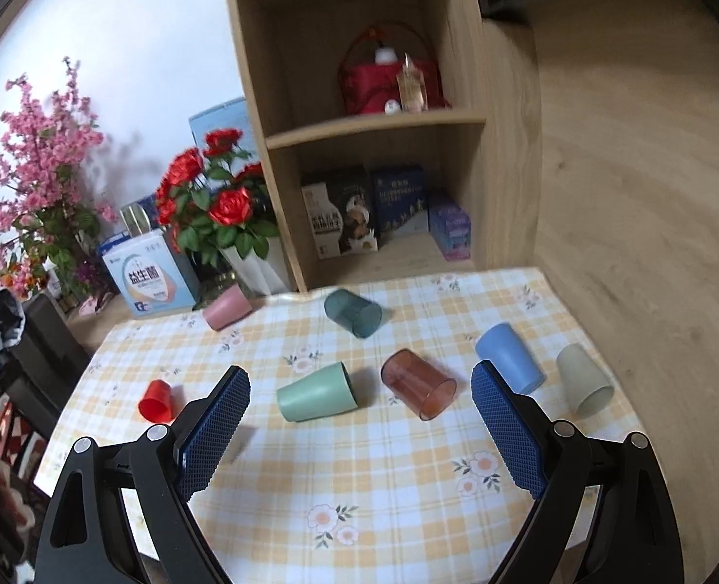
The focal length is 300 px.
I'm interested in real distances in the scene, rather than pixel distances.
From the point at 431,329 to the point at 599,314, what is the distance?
0.318 m

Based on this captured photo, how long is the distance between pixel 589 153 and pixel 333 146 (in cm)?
67.4

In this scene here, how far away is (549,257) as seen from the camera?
1.830 ft

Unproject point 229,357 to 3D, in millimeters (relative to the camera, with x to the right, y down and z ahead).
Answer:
(-260, 131, 554)

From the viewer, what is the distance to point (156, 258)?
0.687 meters

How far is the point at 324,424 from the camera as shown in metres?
0.408

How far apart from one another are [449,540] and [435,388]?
0.651 feet

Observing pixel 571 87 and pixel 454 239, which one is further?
pixel 454 239

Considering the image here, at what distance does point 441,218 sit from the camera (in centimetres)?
72.3

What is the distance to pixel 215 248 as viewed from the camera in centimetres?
56.5

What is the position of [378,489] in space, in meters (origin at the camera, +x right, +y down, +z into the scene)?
(0.024, 0.245, 0.317)

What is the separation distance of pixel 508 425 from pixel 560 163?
0.563m

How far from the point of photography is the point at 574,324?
468 millimetres

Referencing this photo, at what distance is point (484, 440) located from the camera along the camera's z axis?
34.3cm

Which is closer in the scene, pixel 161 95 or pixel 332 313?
pixel 332 313

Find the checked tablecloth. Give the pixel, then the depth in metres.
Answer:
[411,502], 0.295 metres

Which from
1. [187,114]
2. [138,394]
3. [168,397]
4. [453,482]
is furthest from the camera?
[187,114]

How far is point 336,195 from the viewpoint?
749 millimetres
